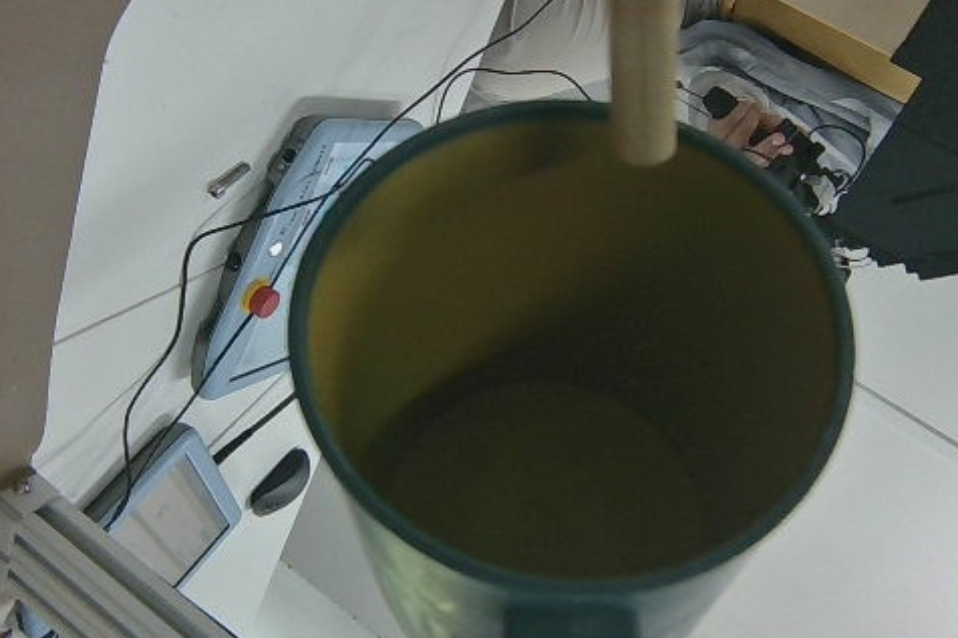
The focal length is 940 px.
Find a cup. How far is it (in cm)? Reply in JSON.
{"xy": [574, 361], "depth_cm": 19.3}
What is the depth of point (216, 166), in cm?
74.2
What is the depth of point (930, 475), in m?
2.266
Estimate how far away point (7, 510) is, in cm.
51.9
